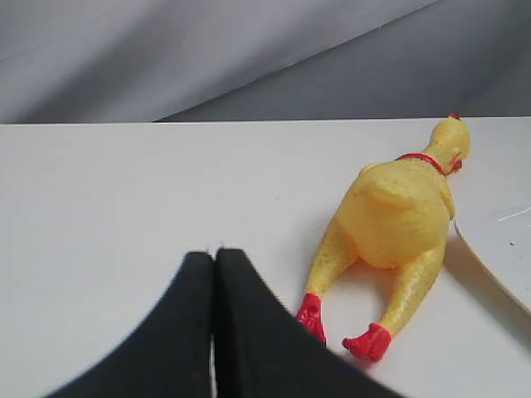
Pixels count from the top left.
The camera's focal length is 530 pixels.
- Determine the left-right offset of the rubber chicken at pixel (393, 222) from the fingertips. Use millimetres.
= 121 to the right
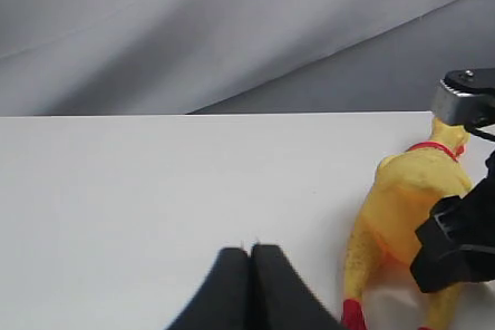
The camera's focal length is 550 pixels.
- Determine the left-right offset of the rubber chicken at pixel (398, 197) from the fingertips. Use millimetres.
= 102 to the right
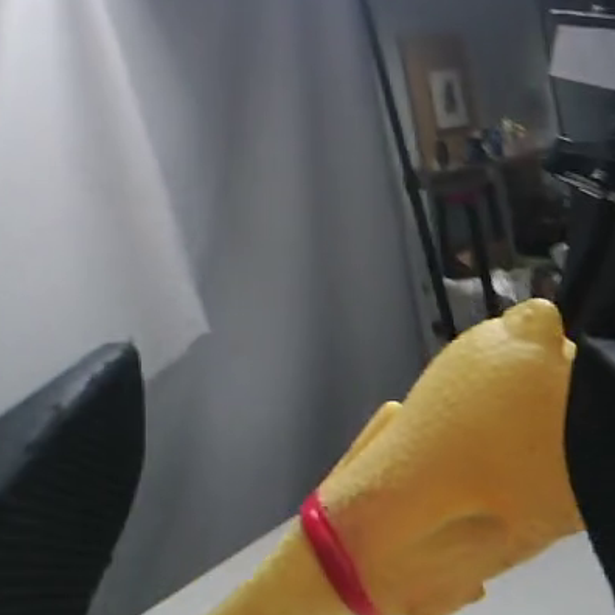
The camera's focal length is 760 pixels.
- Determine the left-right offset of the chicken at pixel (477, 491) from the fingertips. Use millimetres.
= 42 to the right
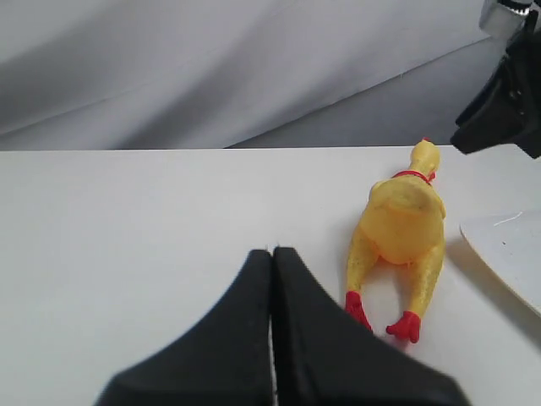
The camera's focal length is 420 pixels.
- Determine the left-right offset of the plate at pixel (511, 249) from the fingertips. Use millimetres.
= 249 to the right
